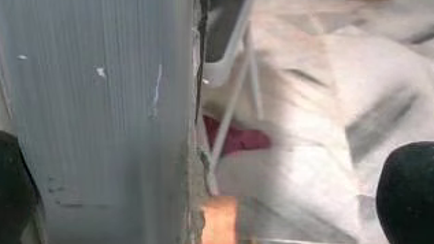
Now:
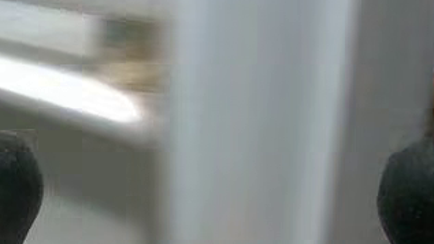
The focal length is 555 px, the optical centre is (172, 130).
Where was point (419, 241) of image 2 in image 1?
on the gripper
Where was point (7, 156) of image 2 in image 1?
on the gripper
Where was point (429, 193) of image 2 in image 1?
on the gripper
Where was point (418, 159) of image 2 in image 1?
on the gripper
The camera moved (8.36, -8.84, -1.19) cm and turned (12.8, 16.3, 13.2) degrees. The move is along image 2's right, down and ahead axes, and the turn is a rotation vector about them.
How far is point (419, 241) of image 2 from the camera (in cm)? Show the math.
In image 1: it moves with the camera, so can't triangulate
Depth by eye ≈ 8.9 cm
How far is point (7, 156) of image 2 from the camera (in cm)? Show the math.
In image 1: it moves with the camera, so can't triangulate
Depth by eye ≈ 8.9 cm
